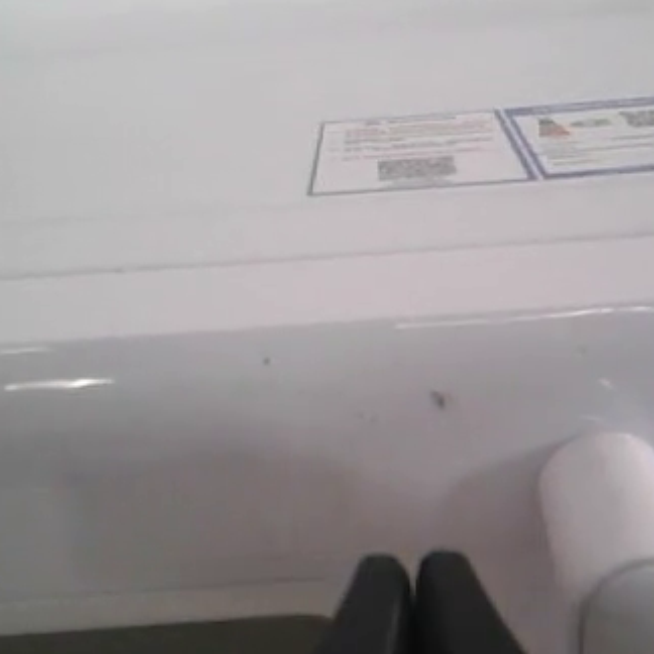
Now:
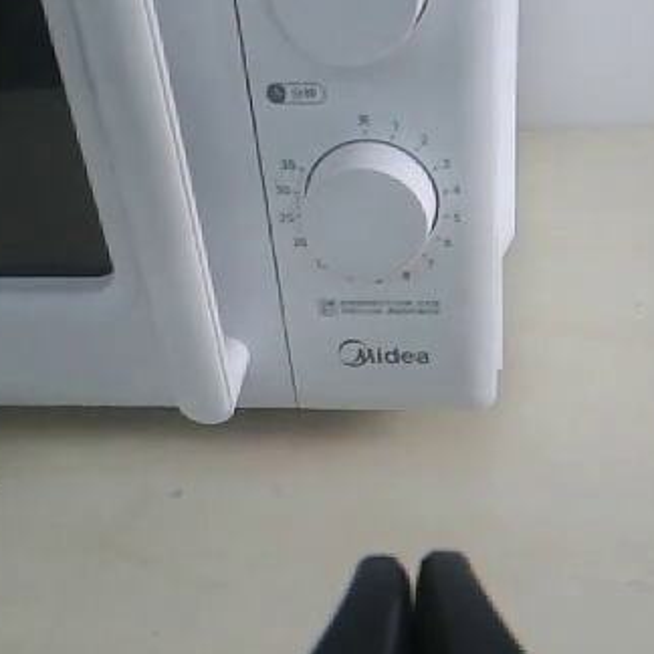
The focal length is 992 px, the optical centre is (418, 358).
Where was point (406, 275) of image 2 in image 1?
out of view
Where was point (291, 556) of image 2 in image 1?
out of view
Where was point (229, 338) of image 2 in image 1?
out of view
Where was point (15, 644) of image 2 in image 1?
out of view
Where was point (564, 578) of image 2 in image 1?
out of view
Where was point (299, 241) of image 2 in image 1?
out of view
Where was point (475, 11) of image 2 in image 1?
out of view
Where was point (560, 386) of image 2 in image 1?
out of view
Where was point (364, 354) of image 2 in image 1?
out of view
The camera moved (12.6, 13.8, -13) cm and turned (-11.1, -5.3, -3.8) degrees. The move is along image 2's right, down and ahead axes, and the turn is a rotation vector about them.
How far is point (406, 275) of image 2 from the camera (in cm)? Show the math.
In image 1: out of view, so can't triangulate
Estimated depth: about 35.6 cm
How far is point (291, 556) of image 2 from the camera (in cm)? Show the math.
In image 1: out of view, so can't triangulate
Estimated depth: about 36.5 cm
